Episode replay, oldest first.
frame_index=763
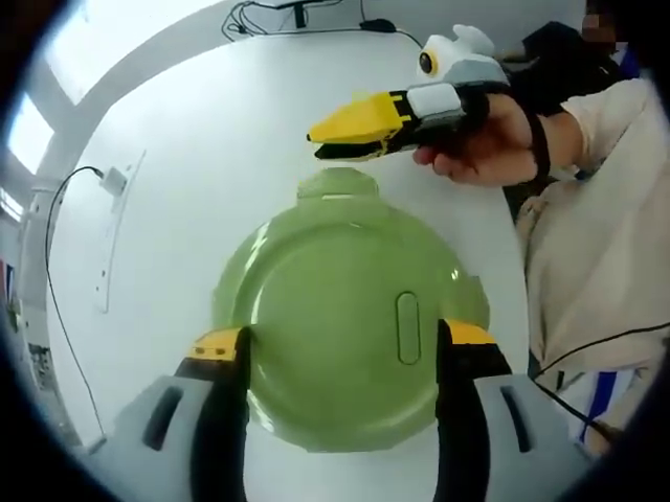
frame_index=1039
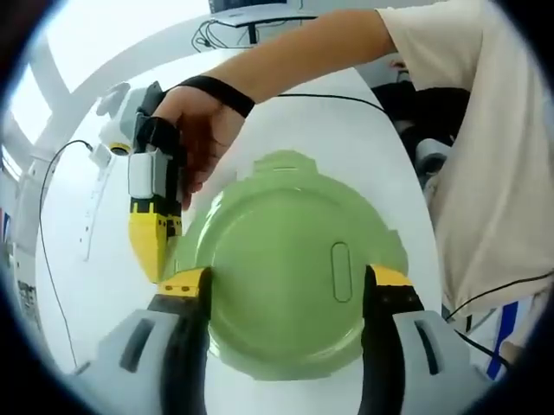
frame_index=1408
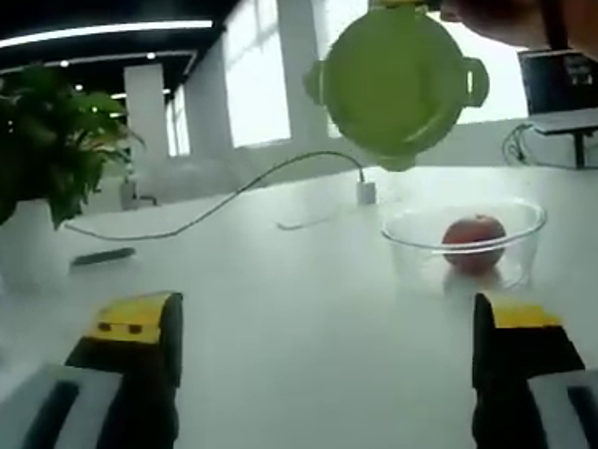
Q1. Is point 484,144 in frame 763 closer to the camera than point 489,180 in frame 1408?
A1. Yes

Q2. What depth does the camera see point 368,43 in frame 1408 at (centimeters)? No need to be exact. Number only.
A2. 31

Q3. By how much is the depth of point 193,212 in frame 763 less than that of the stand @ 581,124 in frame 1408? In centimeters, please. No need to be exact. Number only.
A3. 40

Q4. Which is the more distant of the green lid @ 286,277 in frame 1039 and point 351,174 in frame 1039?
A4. point 351,174 in frame 1039

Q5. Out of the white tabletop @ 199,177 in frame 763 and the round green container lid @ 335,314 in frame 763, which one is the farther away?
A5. white tabletop

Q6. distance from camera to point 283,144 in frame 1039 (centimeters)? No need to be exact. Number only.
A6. 26

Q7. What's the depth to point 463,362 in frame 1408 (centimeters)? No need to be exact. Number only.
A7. 20

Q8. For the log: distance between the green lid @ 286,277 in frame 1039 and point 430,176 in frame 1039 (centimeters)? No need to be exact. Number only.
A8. 52

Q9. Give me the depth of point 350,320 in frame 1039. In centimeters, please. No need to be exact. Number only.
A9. 10

